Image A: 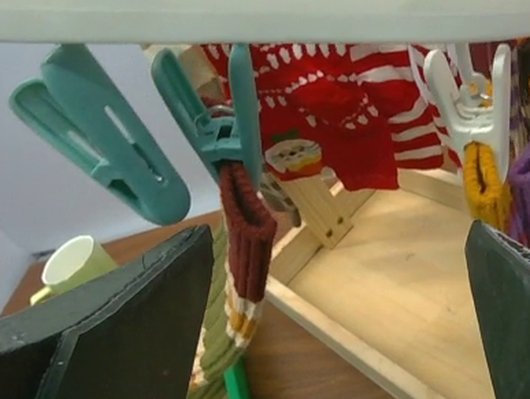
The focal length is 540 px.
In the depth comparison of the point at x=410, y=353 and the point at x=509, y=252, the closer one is the point at x=509, y=252.
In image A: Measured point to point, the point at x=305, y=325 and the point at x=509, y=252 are 514 mm apart.
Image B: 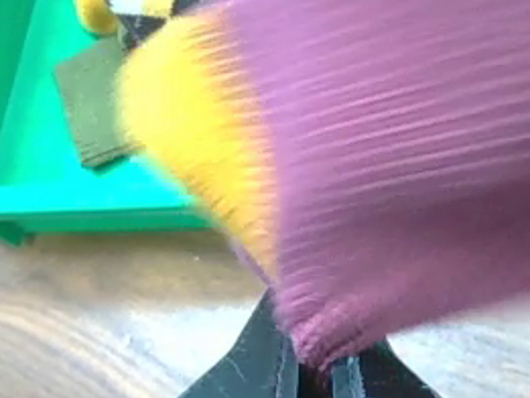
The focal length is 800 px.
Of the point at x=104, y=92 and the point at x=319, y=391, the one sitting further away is the point at x=104, y=92.
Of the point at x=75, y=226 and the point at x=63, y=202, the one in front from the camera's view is the point at x=63, y=202.
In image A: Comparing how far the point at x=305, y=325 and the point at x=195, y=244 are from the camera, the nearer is the point at x=195, y=244.
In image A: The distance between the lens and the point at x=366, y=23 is 143 mm.
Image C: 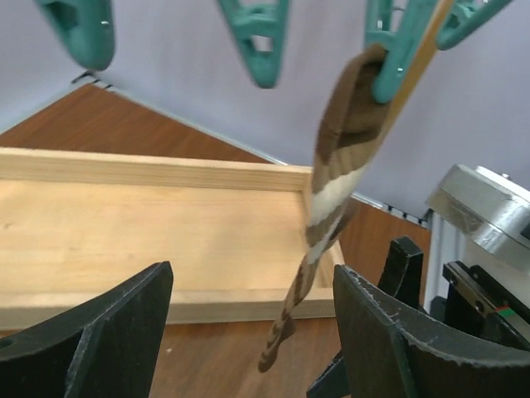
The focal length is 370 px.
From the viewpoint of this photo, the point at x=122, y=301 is 100 mm away.
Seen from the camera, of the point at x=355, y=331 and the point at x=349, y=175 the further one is the point at x=349, y=175.
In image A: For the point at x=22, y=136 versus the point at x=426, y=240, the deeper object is the point at x=22, y=136.
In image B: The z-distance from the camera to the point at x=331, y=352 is 102 mm.
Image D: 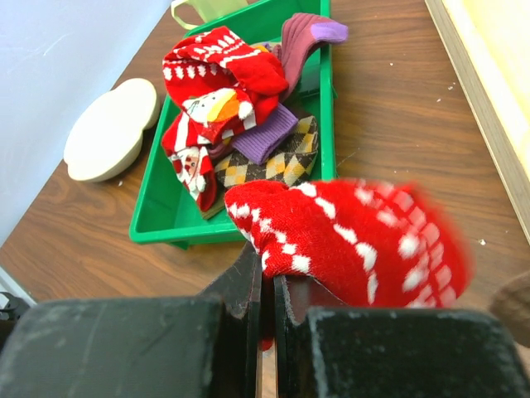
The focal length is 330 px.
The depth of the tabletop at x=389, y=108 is 379 mm.
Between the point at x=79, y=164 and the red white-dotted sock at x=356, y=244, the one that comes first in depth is the red white-dotted sock at x=356, y=244.
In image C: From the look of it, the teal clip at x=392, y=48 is 148 mm from the camera.
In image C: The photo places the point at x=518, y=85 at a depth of 501 mm.
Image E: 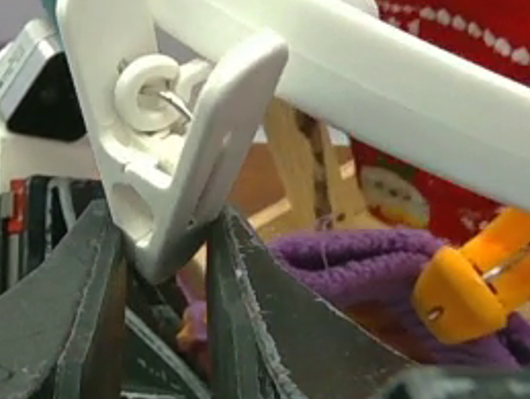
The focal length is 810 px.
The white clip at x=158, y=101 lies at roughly 125 mm from the camera.
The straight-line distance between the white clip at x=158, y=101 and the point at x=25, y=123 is 193 mm.
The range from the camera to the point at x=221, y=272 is 114 mm.
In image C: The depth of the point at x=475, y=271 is 187 mm.
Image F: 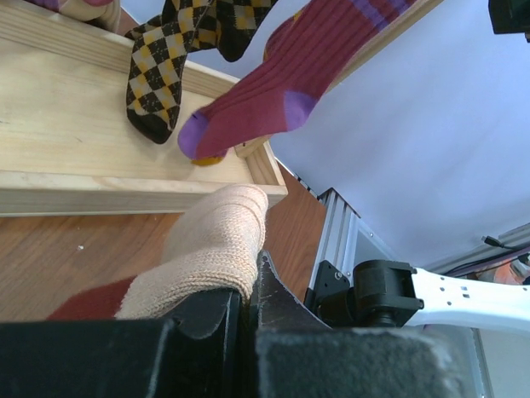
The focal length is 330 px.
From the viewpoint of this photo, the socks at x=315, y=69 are 304 mm away.
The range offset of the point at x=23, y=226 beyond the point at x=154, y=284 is 209 mm.
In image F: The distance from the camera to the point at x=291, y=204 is 608 mm.
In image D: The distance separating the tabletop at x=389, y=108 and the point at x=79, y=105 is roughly 643 mm.
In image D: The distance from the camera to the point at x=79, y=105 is 693 mm.
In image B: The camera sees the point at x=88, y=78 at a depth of 408 mm.
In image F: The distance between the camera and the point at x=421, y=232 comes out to 720 mm.
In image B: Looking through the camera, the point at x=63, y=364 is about 358 mm away.
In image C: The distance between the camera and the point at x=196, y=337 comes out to 433 mm.
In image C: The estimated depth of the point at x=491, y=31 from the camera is 476 mm.
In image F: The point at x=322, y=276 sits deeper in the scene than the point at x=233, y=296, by 462 mm.
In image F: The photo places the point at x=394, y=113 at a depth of 589 mm.
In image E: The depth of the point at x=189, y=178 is 115 mm.
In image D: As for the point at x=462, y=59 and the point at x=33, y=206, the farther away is the point at x=33, y=206.
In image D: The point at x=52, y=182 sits 637 mm from the camera.
